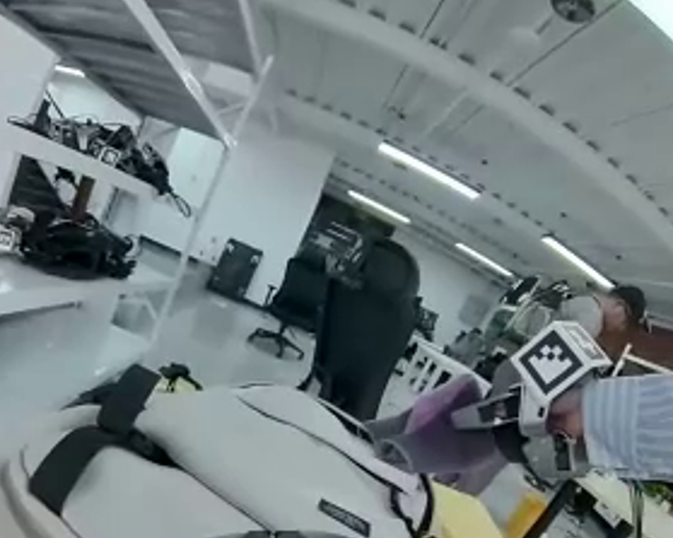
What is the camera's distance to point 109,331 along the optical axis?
187.0 cm

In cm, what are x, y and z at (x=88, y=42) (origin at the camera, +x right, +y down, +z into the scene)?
(-82.5, -86.6, 107.3)

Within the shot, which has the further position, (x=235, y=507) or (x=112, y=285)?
(x=112, y=285)

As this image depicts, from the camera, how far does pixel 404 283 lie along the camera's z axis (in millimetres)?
1091

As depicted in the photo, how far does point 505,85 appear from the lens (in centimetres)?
277.2

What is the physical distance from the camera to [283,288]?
4.082 m

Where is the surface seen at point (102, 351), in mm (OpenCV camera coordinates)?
(-1205, 386, 1609)

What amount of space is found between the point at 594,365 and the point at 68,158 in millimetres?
1072

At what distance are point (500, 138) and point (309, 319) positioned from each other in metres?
2.659

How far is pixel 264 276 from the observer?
17.364 feet

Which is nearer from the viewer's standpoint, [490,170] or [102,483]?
[102,483]

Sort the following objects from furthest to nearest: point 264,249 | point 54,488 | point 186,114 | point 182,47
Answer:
point 264,249
point 182,47
point 186,114
point 54,488

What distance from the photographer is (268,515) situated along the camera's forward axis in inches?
7.92

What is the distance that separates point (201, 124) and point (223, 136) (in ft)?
0.447

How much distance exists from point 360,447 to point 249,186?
522.5 centimetres

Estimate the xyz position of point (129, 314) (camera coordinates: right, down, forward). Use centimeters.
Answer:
(-143.4, 27.5, 227.1)

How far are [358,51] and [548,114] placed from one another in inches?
65.08

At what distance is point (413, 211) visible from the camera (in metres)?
5.538

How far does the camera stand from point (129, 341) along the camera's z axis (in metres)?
1.875

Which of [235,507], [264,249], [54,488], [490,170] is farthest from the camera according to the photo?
[264,249]

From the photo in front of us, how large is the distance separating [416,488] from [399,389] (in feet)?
12.897

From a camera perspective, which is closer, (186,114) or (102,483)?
(102,483)

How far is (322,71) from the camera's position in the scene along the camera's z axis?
380.3cm
